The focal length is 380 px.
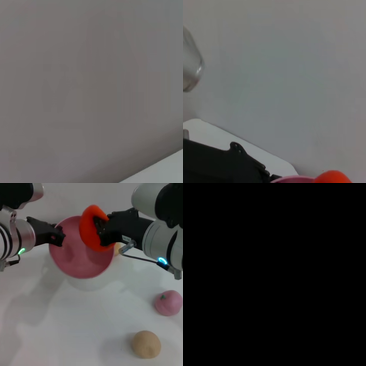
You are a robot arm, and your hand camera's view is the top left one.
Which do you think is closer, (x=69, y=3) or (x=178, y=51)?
(x=69, y=3)

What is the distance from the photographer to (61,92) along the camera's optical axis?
0.372m

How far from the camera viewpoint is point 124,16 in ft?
1.220

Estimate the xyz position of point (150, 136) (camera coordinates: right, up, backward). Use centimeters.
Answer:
(7.3, -5.7, -48.2)

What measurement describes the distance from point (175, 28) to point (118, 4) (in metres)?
0.086

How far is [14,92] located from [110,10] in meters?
0.117

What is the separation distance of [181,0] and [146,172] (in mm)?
196

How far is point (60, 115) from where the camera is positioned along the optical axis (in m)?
0.385

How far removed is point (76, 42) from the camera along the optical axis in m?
0.354

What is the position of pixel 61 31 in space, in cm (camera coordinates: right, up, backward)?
(-2.7, 5.3, -33.9)

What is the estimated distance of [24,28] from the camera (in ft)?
1.044

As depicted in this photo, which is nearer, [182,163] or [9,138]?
[9,138]

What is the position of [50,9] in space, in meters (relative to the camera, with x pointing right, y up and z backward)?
(-0.035, 0.069, -0.323)

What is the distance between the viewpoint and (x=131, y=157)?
0.481m

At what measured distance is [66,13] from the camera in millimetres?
334

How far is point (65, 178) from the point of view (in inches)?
17.03

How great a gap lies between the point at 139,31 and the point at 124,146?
0.148 metres

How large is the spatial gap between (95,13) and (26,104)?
10.4 cm

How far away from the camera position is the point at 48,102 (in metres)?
0.368

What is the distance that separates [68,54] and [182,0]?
0.138 meters
